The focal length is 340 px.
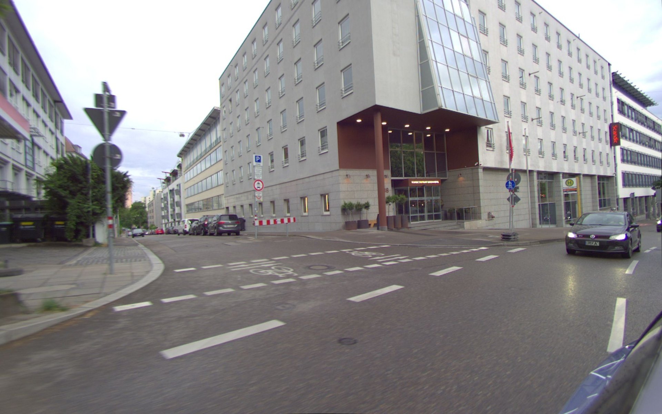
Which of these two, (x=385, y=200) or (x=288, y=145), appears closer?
(x=385, y=200)

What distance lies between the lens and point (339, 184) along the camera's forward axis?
21.1 meters

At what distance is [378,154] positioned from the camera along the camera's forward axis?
61.2 ft

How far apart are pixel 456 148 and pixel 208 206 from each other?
40.3m

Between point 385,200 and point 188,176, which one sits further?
point 188,176

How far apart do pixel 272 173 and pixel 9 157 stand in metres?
19.5

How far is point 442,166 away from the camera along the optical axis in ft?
87.6

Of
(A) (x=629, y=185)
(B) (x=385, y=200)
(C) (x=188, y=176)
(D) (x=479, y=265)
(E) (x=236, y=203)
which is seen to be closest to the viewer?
(D) (x=479, y=265)

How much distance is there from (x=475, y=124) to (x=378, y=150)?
9.89 m

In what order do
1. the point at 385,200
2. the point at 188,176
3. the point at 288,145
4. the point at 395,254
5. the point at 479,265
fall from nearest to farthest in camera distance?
the point at 479,265 → the point at 395,254 → the point at 385,200 → the point at 288,145 → the point at 188,176

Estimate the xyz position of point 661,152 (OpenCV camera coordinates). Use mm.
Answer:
(65262, -9500, 66680)

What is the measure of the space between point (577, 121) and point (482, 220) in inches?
923

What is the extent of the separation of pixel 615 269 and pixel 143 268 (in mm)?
11533

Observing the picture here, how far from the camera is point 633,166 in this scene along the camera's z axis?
172 ft

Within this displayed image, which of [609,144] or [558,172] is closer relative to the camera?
[558,172]

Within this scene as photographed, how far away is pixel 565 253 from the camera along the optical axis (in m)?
11.2

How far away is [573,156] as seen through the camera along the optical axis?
3603 centimetres

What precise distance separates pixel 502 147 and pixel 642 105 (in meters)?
52.4

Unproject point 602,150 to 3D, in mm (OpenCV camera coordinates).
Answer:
(34194, -6204, 42417)

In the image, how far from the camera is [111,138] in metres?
7.59

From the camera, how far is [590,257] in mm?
10289

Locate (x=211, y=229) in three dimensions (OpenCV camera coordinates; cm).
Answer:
(-894, 199, 2663)

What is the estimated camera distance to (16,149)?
27.9 meters
